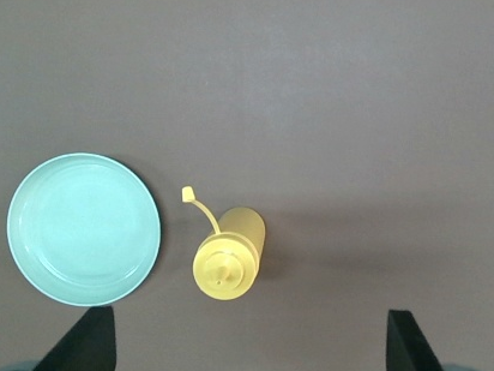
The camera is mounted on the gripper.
hand lateral shift for the yellow squeeze bottle at (x=226, y=264) ... Left 4.4 centimeters.
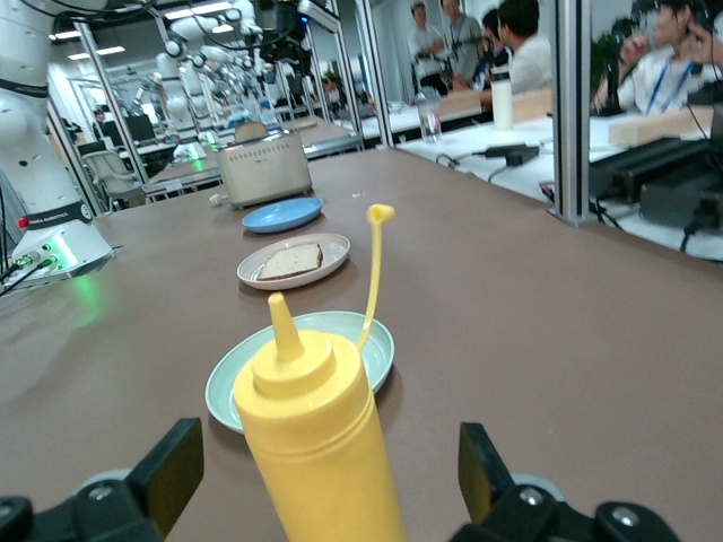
hand lateral shift for the bottle at (x=302, y=392) ... Left 1.5 centimeters.
